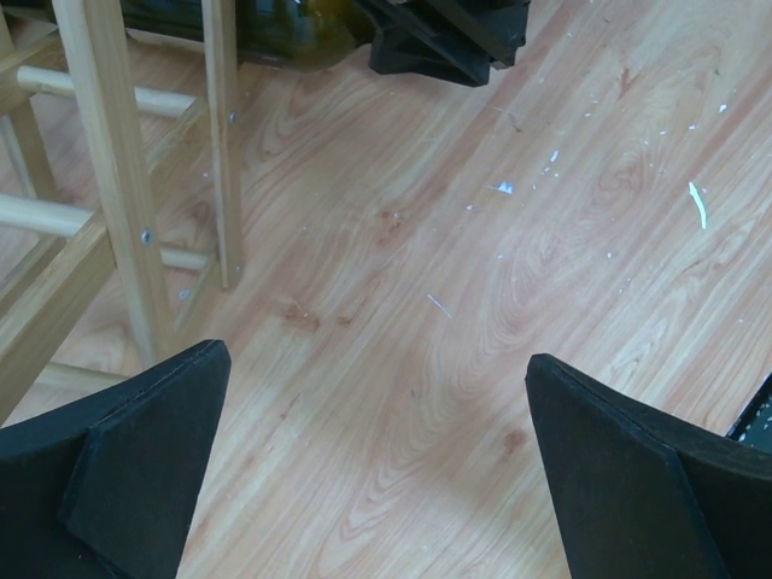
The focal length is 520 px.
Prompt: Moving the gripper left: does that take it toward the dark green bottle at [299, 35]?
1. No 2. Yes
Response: 2

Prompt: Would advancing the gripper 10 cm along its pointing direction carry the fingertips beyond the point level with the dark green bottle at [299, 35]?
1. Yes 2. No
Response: 2

